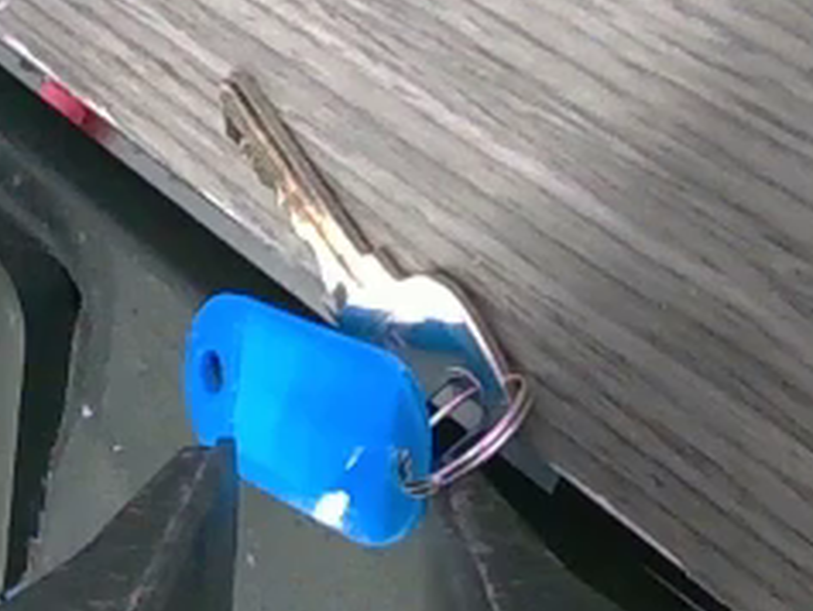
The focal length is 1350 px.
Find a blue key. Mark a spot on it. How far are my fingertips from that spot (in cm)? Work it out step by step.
Where the fingertips would meet: at (322, 497), depth ≈ 14.9 cm
Blue key: at (324, 413), depth ≈ 14.4 cm
Forward = object depth - fingertip depth = 14.4 - 14.9 = -0.5 cm
Right of the fingertips ≈ 0.0 cm
Down from the fingertips ≈ -1.0 cm
Distance = √(forward² + right² + down²) = √((-0.5)² + 0.0² + (-1.0)²) = 1.1 cm
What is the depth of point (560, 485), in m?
0.144
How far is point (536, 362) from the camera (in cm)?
13.8
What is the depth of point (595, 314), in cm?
13.1
